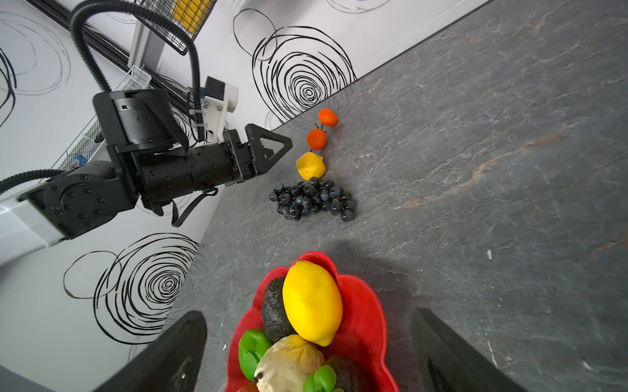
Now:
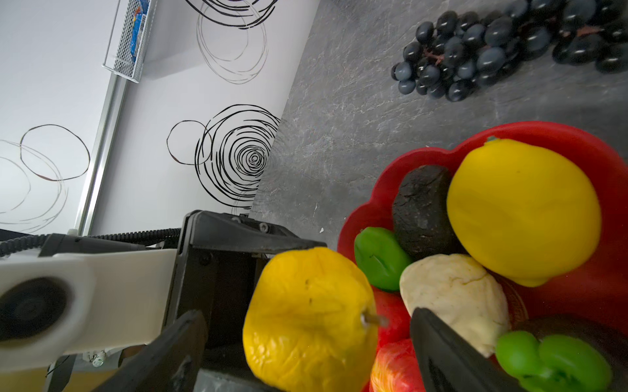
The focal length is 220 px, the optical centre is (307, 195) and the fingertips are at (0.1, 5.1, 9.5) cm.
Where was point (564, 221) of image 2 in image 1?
[320, 301]
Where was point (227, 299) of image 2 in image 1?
out of view
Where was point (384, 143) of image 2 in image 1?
[270, 263]
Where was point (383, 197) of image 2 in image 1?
[259, 304]
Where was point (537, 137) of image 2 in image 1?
[315, 259]
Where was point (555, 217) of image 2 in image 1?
[316, 299]
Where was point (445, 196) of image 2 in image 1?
[281, 295]
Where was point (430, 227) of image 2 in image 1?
[277, 319]
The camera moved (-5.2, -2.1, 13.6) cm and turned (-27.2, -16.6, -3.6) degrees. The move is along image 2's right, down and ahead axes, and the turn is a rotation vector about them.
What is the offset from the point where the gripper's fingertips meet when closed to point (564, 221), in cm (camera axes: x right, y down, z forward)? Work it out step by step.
Same point in image 1: (320, 301)
Lens distortion: small
With the camera's turn undone = (320, 301) rotated by (27.2, 16.6, 3.6) degrees = (380, 194)
Shift in x = 380 - 564 = -184 px
Pixels from centre = 380 - 307 = 73 px
Depth = (focal length * move right - pixels from centre * move ahead) / shift = (220 * (-5.2) - 73 * 13.6) / (-184) = (-1144 - 992.8) / (-184) = -2136.8 / (-184) = 11.6 cm
Right of the camera = (x - centre x) * depth / focal length = (564 - 307) * 11.6 / 220 = 13.6 cm
Down from the camera = (y - centre y) * depth / focal length = (221 - 195) * 11.6 / 220 = 1.4 cm
Offset = (right, down, depth) - fingertips = (13.6, 1.4, 11.6) - (0.1, 5.1, 9.5) = (13.5, -3.7, 2.1) cm
Between the fingers? no
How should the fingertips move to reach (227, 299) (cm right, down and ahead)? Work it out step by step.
Same point in image 1: out of view, so can't triangulate
Estimated depth ≈ 14.6 cm
Right of the camera ≈ -5.3 cm
Down from the camera ≈ 6.5 cm
Offset = (right, down, depth) - fingertips = (-5.3, 6.5, 14.6) - (0.1, 5.1, 9.5) = (-5.4, 1.4, 5.1) cm
Between the fingers? no
